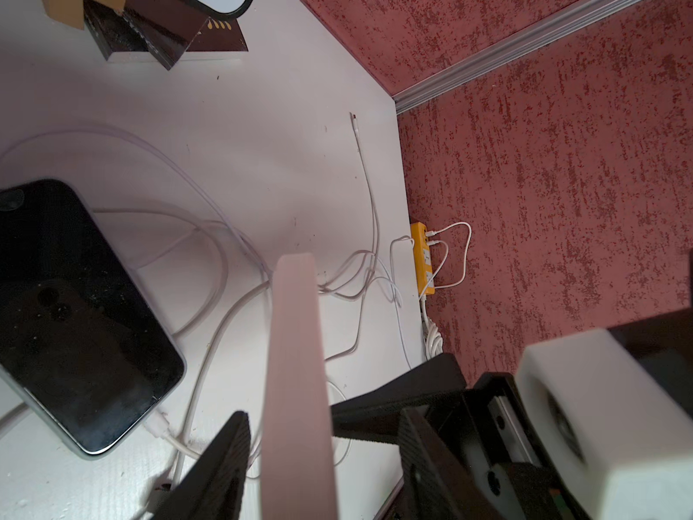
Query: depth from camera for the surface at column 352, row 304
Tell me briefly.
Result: About 43.9 centimetres from the camera.
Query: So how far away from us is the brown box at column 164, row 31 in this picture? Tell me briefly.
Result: The camera is 21.5 centimetres from the brown box at column 164, row 31.
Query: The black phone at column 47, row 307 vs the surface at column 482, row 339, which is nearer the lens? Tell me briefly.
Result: Should be the black phone at column 47, row 307.
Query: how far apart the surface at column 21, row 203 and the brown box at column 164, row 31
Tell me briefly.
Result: Somewhere around 15.9 centimetres.
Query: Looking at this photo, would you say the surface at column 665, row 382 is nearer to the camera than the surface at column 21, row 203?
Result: Yes
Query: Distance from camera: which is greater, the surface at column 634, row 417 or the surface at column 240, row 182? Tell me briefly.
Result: The farther one is the surface at column 240, row 182.
